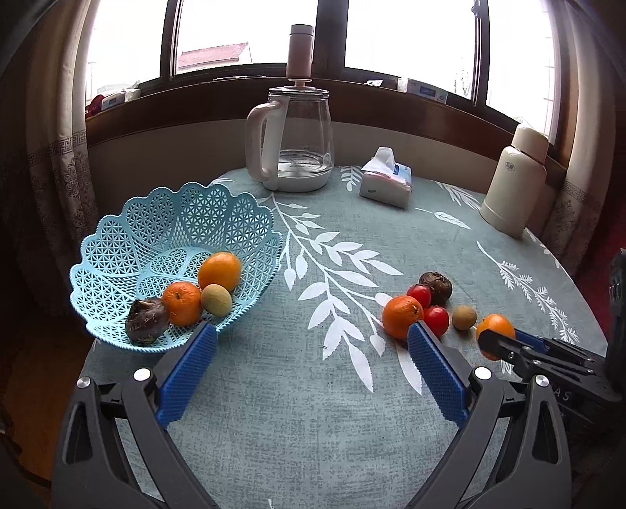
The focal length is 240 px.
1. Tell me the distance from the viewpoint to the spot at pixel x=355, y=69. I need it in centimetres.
around 57.2 centimetres
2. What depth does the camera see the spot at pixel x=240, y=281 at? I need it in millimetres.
around 229 millimetres
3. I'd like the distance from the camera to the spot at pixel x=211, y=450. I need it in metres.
around 0.111 metres
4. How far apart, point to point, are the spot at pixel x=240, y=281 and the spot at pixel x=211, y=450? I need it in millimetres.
around 158 millimetres
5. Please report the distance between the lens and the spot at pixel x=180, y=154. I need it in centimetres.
around 58.8 centimetres
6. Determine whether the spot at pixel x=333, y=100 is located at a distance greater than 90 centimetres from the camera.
no
